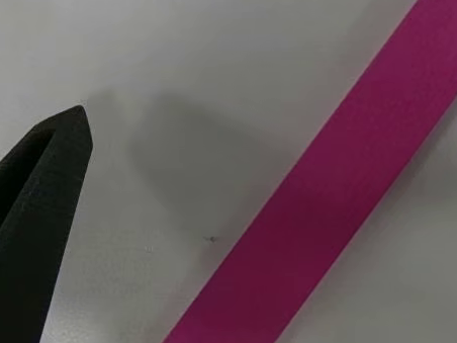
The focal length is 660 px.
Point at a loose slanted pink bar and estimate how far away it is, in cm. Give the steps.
Position in the image: (343, 179)
Edges: (303, 152), (376, 206)
Apparent size = sqrt((376 - 303)**2 + (206 - 152)**2) = 91 px
Real size ~ 1.8 cm
Distance = focal length * real size / apparent size = 660 * 1.8 / 91 = 13.1 cm
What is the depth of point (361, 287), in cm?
13.6
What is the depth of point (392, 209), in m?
0.14
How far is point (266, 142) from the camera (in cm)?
13.8
